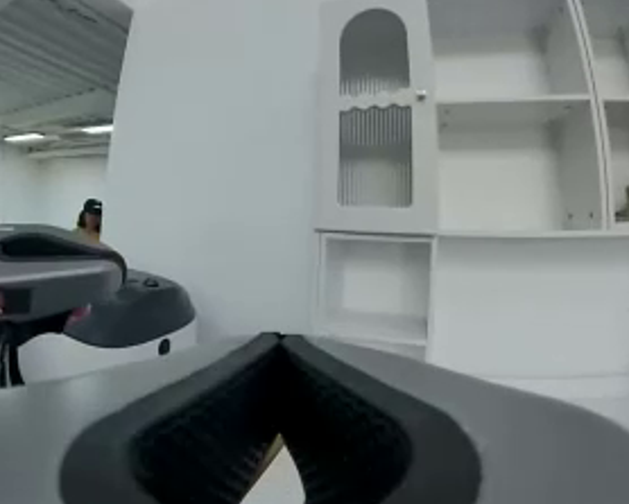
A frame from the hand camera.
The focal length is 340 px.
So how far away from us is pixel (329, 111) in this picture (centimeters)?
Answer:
80 centimetres
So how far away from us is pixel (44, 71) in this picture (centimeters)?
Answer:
219 centimetres
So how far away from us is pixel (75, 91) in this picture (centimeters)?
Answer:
271 centimetres
